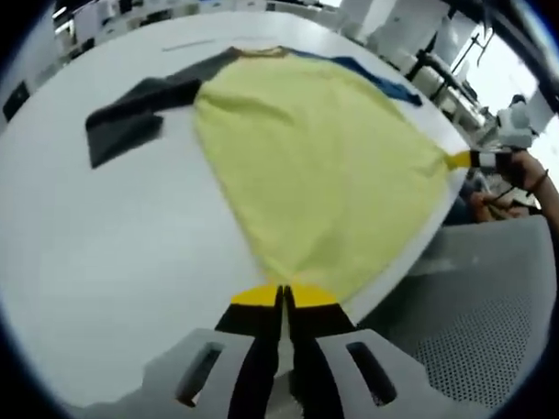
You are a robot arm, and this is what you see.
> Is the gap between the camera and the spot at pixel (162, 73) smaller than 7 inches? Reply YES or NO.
NO
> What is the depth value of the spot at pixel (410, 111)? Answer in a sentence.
Seen from the camera, the spot at pixel (410, 111) lies at a depth of 12.7 inches.
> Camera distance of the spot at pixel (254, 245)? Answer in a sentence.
From the lens, the spot at pixel (254, 245) is about 5.6 inches away.
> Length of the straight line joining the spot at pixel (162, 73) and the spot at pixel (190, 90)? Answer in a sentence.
A straight line from the spot at pixel (162, 73) to the spot at pixel (190, 90) would be 4.5 inches long.
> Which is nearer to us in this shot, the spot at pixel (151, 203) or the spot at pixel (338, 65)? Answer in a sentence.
Looking at the spot at pixel (151, 203) and the spot at pixel (338, 65), the camera sits closer to the spot at pixel (151, 203).
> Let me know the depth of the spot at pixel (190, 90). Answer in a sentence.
Measured from the camera, the spot at pixel (190, 90) is 7.8 inches away.
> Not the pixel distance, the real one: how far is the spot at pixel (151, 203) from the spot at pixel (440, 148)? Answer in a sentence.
The actual distance between the spot at pixel (151, 203) and the spot at pixel (440, 148) is close to 18.2 inches.
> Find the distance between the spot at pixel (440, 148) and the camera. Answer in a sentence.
The scene depth at the spot at pixel (440, 148) is 10.8 inches.
